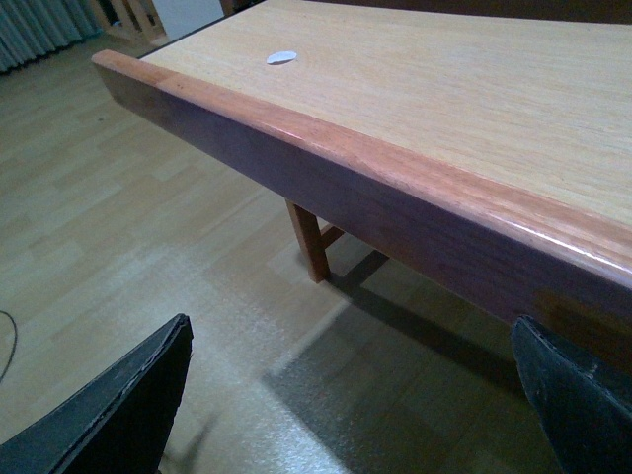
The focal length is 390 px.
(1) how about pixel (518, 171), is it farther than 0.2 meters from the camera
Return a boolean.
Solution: false
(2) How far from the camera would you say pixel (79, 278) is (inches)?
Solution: It's 46.7 inches away.
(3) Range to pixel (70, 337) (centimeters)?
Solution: It's about 102.7 centimeters away.
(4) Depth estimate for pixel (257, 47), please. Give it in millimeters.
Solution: 326 millimeters, roughly.
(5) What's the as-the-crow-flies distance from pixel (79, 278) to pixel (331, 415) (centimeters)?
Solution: approx 87.9 centimeters
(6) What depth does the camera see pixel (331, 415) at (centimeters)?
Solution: It's roughly 79.6 centimeters from the lens.
